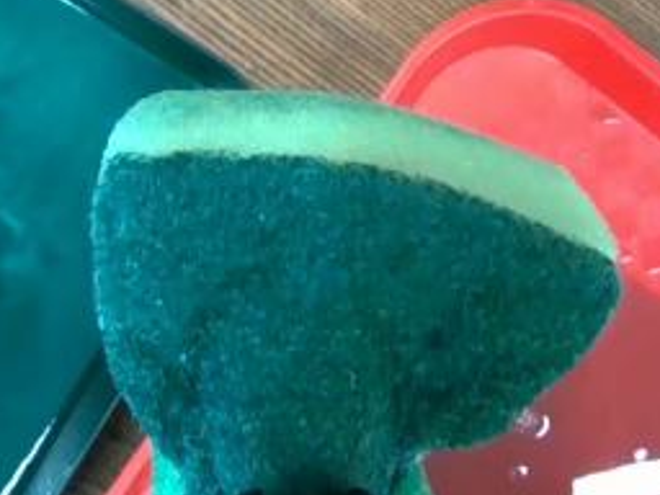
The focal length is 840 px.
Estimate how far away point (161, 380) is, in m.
0.098
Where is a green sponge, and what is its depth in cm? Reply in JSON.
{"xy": [354, 264], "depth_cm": 9.3}
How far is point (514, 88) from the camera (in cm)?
27.0
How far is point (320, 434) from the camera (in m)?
0.094
